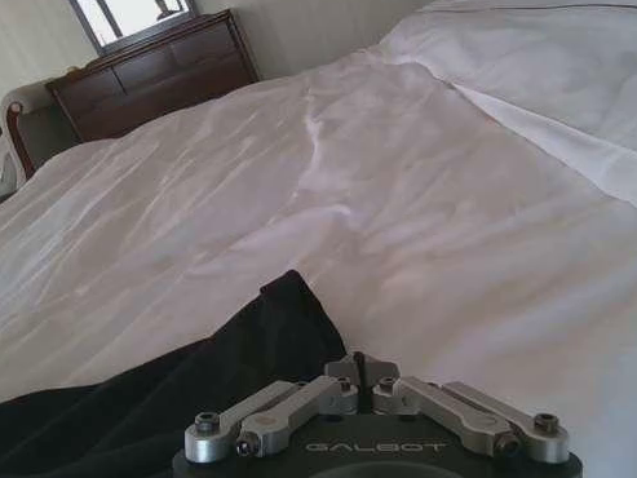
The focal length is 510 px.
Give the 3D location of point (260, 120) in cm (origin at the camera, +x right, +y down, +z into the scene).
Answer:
(-12.4, -25.4, 109.9)

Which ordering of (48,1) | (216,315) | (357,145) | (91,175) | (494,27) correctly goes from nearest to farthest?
1. (216,315)
2. (357,145)
3. (494,27)
4. (91,175)
5. (48,1)

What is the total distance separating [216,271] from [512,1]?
29.85 inches

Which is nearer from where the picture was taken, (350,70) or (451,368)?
(451,368)

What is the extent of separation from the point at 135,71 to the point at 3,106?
0.70m

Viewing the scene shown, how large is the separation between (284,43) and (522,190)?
3.23 m

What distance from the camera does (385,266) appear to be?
409 millimetres

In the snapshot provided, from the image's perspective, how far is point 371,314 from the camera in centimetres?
36.5

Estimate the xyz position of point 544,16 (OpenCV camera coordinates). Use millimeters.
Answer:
(317, -313, 704)

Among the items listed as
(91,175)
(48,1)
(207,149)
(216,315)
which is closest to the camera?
(216,315)

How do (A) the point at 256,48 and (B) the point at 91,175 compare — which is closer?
(B) the point at 91,175

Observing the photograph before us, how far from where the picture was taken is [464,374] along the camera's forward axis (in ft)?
0.93

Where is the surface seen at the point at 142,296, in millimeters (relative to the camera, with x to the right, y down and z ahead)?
(-177, 59, 516)

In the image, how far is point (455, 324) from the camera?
320mm

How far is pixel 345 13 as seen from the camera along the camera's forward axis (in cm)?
332.2

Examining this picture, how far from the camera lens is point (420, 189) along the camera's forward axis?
1.617 feet

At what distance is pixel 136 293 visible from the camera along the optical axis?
0.52 meters

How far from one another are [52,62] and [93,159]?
2350mm

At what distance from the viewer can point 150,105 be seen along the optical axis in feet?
9.89

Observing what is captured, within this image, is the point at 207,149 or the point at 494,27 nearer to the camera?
the point at 494,27

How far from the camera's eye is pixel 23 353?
1.584 ft

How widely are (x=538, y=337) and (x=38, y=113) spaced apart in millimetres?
3208

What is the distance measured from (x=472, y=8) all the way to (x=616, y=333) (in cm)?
95.2
